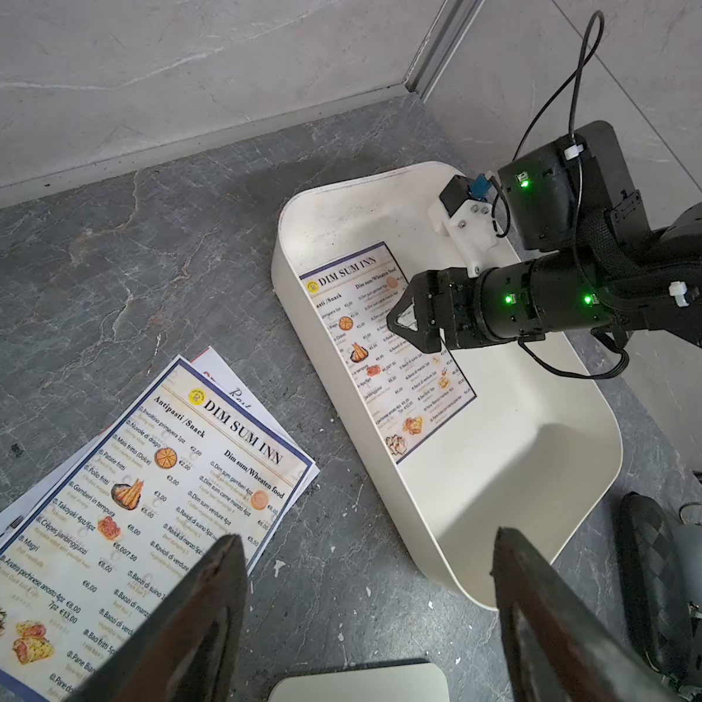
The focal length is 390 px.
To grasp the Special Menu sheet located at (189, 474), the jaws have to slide left.
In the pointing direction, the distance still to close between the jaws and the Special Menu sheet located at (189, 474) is 7 in.
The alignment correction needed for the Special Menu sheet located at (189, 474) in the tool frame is 6 in left and 6 in down.
